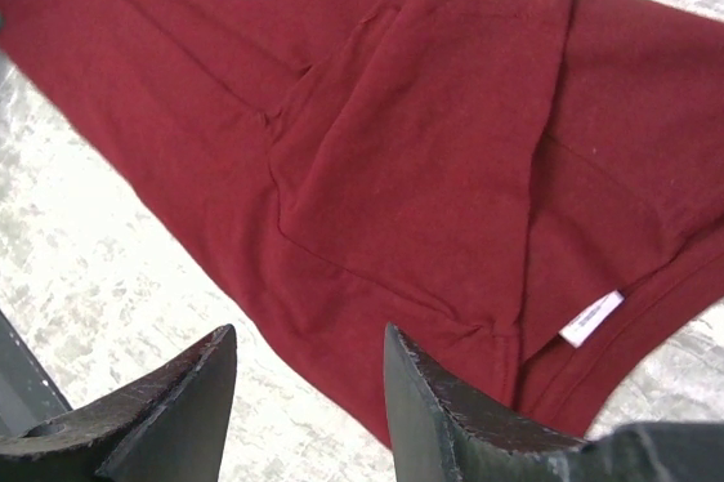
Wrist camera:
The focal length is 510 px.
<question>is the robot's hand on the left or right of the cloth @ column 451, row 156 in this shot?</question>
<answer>Left.</answer>
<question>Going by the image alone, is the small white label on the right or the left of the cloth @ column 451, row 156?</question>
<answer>Right.</answer>
